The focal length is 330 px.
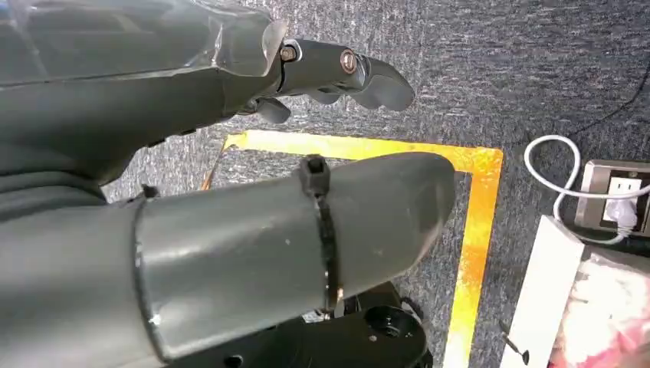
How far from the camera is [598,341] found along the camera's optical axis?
447mm

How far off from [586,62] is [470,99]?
0.169 meters

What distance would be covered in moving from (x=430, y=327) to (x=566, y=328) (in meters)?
0.248

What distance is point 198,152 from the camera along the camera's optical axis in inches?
31.33

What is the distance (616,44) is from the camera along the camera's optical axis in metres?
0.478

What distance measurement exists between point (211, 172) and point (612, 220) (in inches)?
30.85

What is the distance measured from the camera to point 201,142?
790 mm

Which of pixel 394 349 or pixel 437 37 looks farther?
pixel 437 37

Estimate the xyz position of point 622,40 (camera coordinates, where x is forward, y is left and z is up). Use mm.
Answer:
(475, -427, 213)

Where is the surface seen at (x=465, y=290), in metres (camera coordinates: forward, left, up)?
(0.612, -0.253, -0.196)

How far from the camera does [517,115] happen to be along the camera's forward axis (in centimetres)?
53.7

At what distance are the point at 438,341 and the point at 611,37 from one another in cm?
58.7

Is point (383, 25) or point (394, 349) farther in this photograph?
point (383, 25)

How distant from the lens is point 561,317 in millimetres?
425

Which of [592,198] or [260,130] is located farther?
[260,130]

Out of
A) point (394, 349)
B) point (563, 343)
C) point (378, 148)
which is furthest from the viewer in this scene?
point (378, 148)

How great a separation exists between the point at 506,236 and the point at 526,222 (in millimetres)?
40

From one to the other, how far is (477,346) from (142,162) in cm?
89.7

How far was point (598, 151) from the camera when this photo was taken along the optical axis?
1.653 ft

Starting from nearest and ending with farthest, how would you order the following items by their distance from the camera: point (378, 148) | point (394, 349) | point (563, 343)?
point (394, 349) < point (563, 343) < point (378, 148)

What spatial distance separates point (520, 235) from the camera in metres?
0.563

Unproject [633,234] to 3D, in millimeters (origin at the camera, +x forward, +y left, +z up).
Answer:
(491, -458, -73)

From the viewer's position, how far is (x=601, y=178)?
1.646 feet
